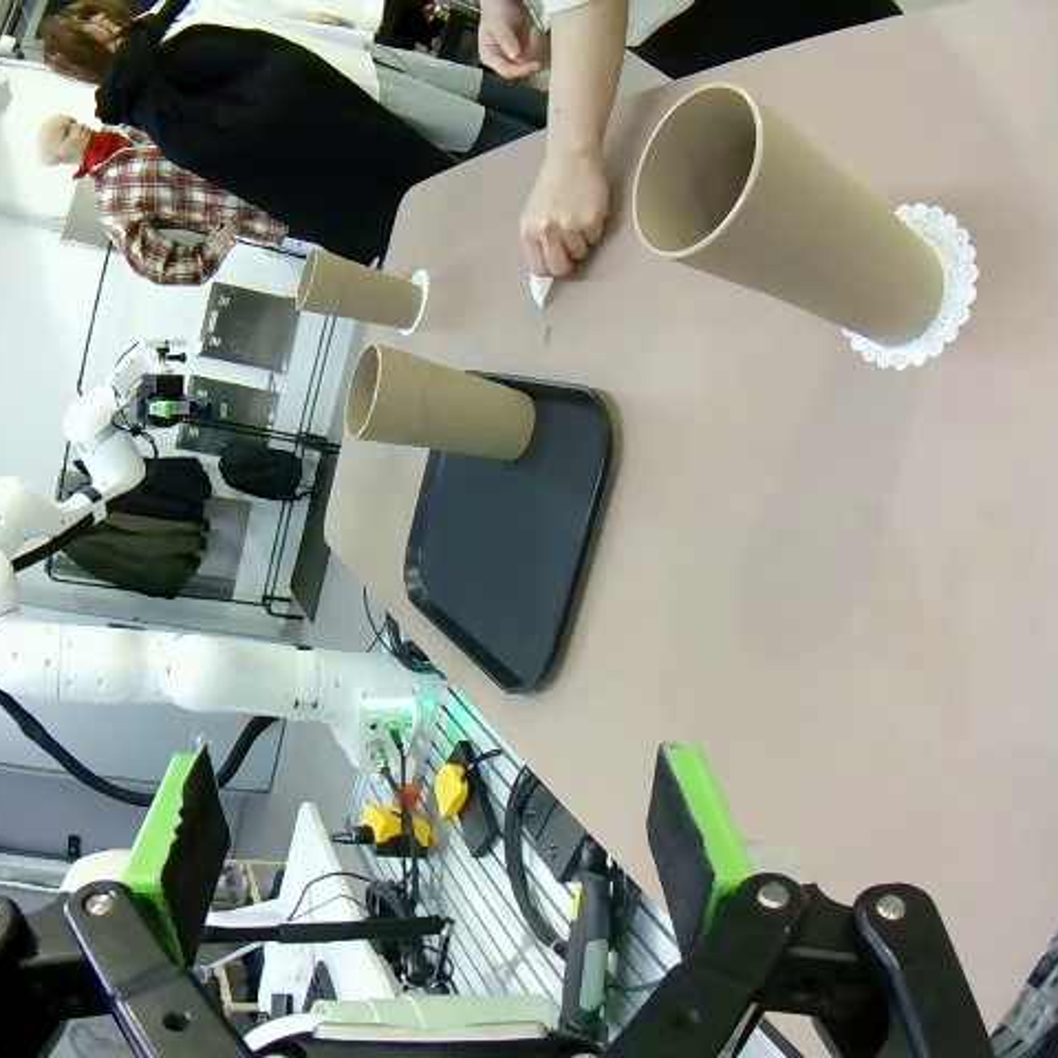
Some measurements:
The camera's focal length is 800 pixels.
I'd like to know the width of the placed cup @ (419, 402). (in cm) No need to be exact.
About 7 centimetres across.
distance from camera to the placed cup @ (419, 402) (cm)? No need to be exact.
About 66 centimetres.
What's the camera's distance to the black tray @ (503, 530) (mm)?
The black tray @ (503, 530) sits about 744 millimetres away.
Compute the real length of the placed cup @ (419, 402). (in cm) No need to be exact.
17 centimetres or so.
